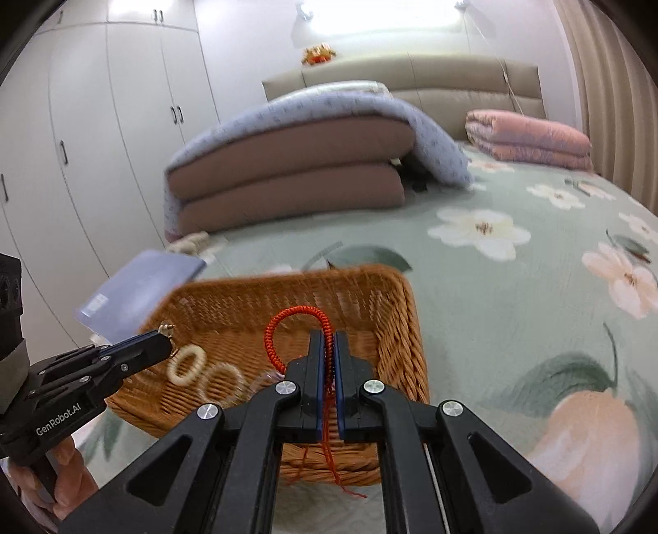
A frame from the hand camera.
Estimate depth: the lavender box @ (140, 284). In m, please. 0.384 metres.
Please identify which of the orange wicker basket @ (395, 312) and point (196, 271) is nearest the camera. The orange wicker basket @ (395, 312).
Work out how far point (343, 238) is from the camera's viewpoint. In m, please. 0.452 metres.
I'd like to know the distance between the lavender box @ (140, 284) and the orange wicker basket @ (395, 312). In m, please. 0.452 metres.
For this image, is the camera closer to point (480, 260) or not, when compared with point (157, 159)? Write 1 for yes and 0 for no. 1
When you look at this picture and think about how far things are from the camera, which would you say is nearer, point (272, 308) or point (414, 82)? Point (272, 308).
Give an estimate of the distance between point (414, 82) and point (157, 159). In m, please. 1.585 metres.
